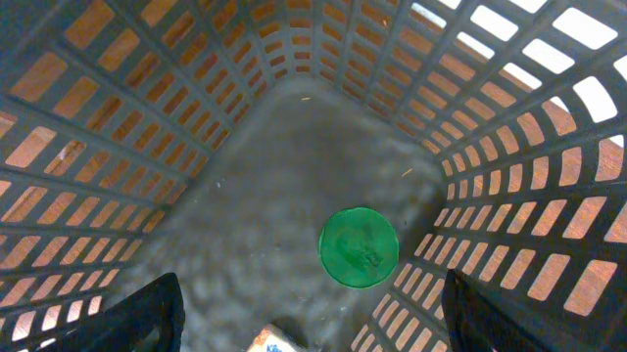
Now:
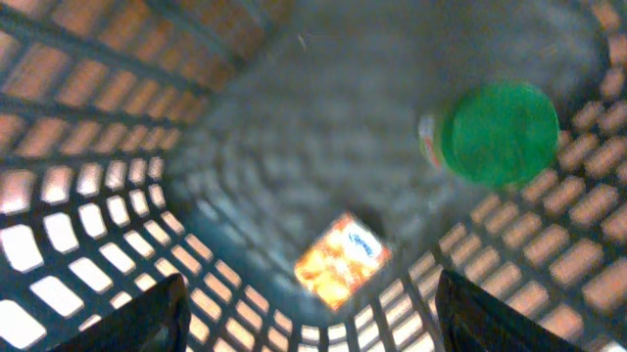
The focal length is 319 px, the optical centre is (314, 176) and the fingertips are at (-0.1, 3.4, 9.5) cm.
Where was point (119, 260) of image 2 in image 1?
out of view
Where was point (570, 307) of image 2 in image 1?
out of view
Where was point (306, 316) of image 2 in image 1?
out of view
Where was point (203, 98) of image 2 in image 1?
[136, 239]
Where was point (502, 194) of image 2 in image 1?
[394, 291]
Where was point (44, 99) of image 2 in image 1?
out of view
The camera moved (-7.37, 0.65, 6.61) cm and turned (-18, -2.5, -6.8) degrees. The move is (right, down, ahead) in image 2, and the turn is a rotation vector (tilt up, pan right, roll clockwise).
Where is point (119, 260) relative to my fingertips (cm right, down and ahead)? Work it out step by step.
Same point in image 1: out of view, so can't triangulate
Estimated depth ≈ 21.6 cm
Right of the camera ≈ -13.4 cm
Down from the camera ≈ 5.7 cm
Offset = (right, down, depth) - fingertips = (-13.4, 5.7, 21.6) - (-0.1, 3.4, 9.5) = (-13.3, 2.3, 12.1) cm
Would closing now pinch that exact spot? no
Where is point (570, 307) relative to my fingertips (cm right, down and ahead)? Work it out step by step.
Same point in image 1: out of view, so can't triangulate
Estimated depth ≈ 16.2 cm
Right of the camera ≈ 13.2 cm
Down from the camera ≈ 6.7 cm
Offset = (right, down, depth) - fingertips = (13.2, 6.7, 16.2) - (-0.1, 3.4, 9.5) = (13.3, 3.3, 6.7) cm
Would closing now pinch that exact spot? no
